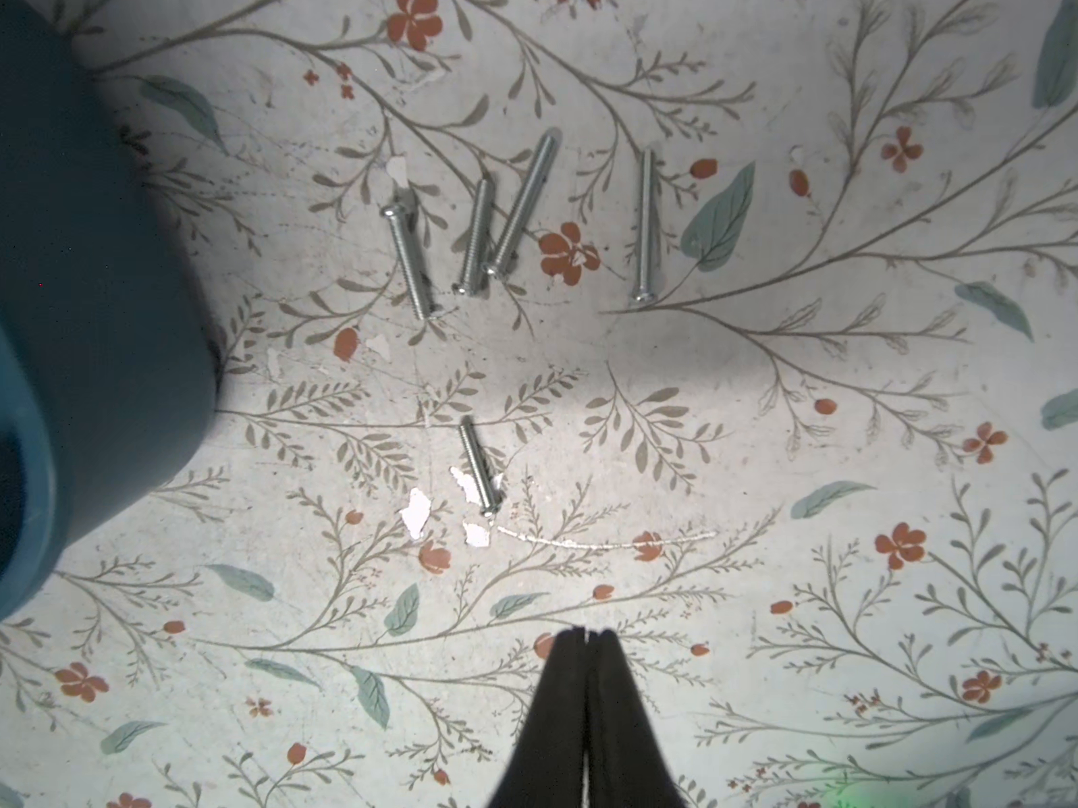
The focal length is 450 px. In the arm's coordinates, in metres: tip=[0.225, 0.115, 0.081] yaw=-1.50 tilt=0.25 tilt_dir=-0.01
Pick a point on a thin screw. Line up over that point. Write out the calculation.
Thin screw: at (545, 151)
Going straight down, the gripper lands at: (590, 492)
Offset right in the picture ≈ -0.014 m
Offset up in the picture ≈ 0.108 m
Picture right, in the arm's axes = (cos(yaw), sin(yaw)) = (cos(-1.50), sin(-1.50)) = (0.071, -0.997)
Picture up, in the arm's axes = (-sin(yaw), cos(yaw)) = (0.997, 0.071)
Move = offset right × picture right + offset up × picture up = -0.014 × (0.071, -0.997) + 0.108 × (0.997, 0.071) = (0.107, 0.022) m
Goal = tip + move = (0.225, 0.115) + (0.107, 0.022) = (0.332, 0.137) m
Length of the move = √(0.107² + 0.022²) = 0.109 m
Lined up to begin with (within 0.02 m)? 0.109 ≥ 0.02, so no
